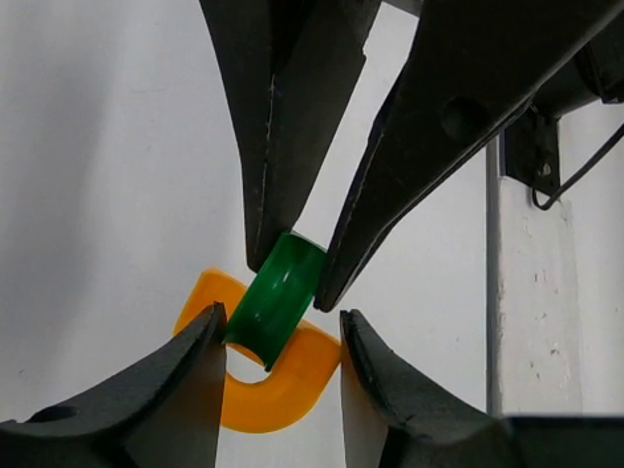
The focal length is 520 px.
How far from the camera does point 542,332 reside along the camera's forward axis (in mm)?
445

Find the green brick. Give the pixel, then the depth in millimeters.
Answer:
[274, 305], 129 millimeters

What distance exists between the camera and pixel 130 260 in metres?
0.268

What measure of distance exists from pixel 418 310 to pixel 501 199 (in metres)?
0.144

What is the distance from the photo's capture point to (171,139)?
0.975ft

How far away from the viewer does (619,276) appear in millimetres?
553

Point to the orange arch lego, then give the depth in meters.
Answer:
(274, 407), 0.145 meters

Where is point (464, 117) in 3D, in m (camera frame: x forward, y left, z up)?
(0.082, -0.024, 0.018)

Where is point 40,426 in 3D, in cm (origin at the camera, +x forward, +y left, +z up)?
(6.4, 3.5, -2.5)

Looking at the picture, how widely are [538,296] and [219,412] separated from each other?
0.396 meters

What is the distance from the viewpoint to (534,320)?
1.452 feet

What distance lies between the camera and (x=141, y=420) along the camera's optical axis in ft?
0.230

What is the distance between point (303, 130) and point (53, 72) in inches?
8.28

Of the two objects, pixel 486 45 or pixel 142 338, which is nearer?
pixel 486 45

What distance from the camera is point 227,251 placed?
301 millimetres

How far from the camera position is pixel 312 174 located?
13.8cm

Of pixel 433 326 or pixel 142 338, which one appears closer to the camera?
pixel 142 338

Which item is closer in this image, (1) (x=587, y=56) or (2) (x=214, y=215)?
(2) (x=214, y=215)

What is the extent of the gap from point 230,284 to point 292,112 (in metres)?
0.059
